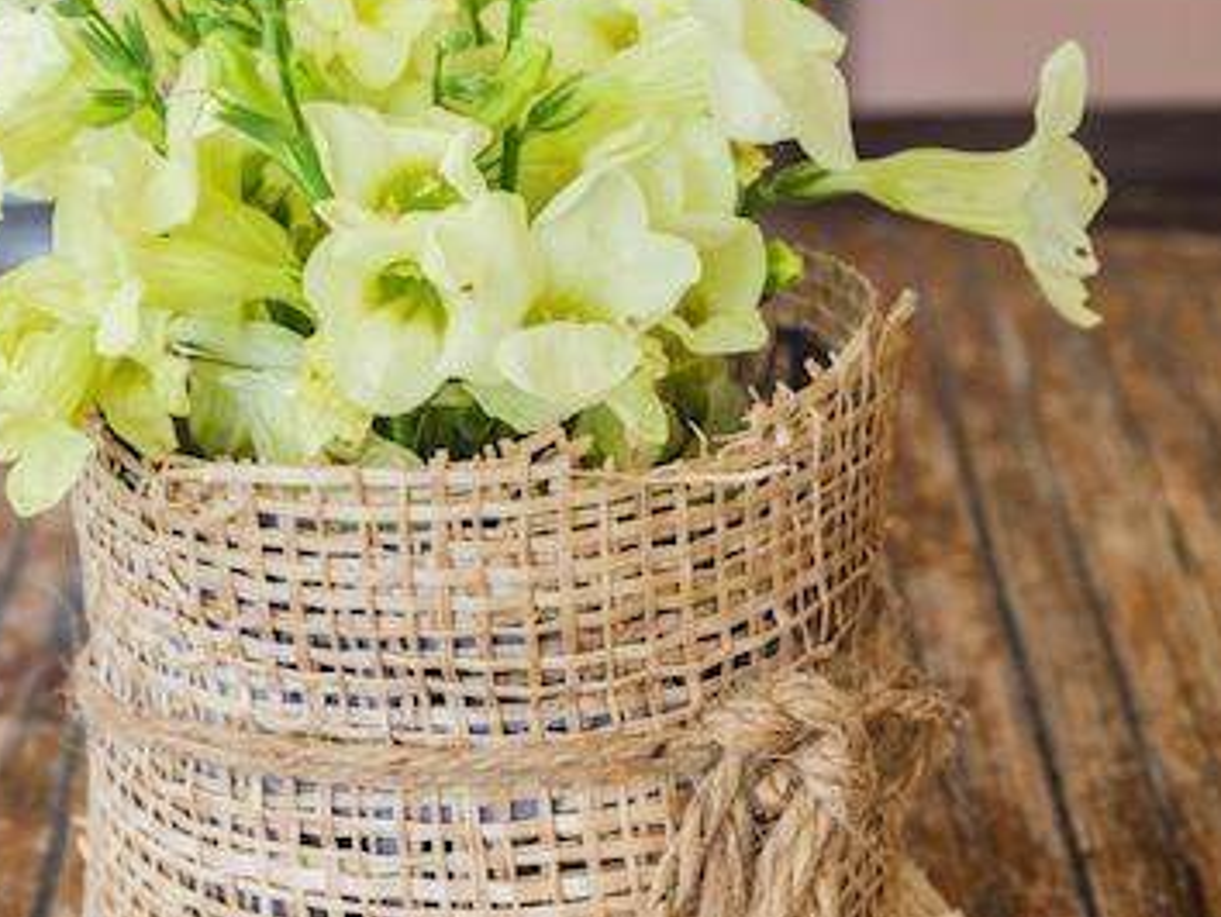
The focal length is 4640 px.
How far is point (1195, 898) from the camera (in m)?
0.71
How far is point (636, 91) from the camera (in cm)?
61.2
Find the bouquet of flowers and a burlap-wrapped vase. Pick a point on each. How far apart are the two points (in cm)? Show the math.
Bouquet of flowers: pixel (425, 122), depth ≈ 60.8 cm
Burlap-wrapped vase: pixel (519, 780), depth ≈ 62.1 cm
Gap across the image ≈ 8.8 cm
Depth gap = 62.1 - 60.8 = 1.3 cm
Total distance = √(gap across the image² + depth gap²) = √(8.8² + 1.3²) = 8.9 cm
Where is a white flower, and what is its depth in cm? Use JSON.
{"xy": [1005, 187], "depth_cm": 63.4}
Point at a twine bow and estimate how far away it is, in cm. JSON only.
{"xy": [767, 856], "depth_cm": 62.8}
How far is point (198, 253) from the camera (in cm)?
61.2
